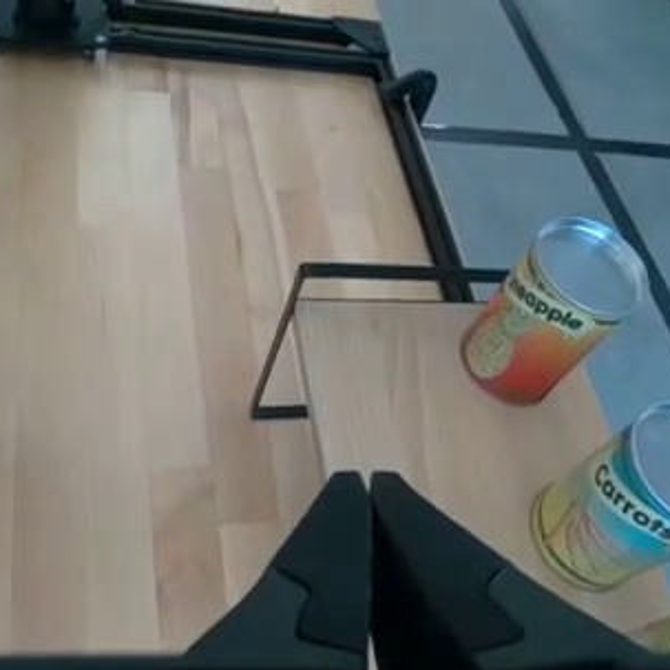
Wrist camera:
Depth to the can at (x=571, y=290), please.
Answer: 380 millimeters
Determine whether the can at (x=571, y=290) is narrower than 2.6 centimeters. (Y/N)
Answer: N
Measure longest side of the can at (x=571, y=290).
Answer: 116 millimeters
